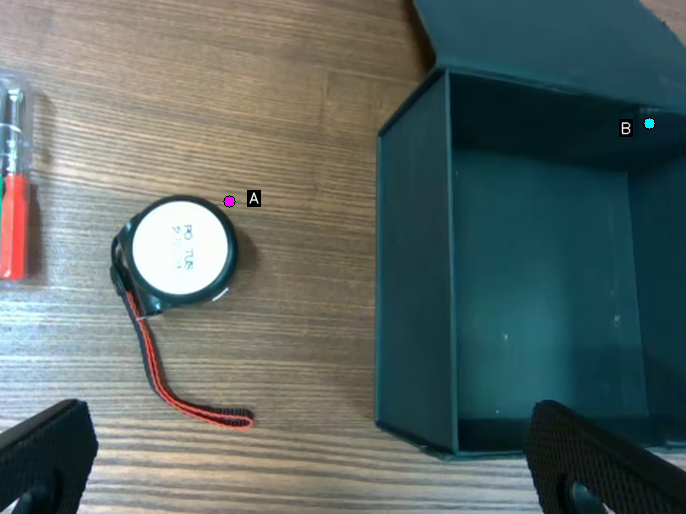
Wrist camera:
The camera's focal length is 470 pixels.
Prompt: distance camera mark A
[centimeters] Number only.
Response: 26.2

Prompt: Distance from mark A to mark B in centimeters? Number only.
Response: 24.7

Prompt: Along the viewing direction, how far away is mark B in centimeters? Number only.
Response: 27.8

